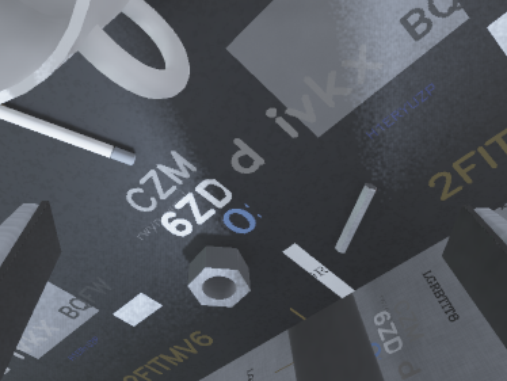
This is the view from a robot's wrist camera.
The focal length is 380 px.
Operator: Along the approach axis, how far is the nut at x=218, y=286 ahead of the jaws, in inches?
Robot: Around 5.0 inches
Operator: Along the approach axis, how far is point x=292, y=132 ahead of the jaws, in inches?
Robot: Around 5.3 inches
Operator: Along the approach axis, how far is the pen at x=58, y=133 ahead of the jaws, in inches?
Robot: Around 5.1 inches
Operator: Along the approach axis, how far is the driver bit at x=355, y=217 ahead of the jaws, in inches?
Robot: Around 5.0 inches
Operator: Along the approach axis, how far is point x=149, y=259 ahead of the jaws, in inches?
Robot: Around 5.4 inches
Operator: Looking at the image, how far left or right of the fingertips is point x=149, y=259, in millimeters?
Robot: 56 millimeters to the left
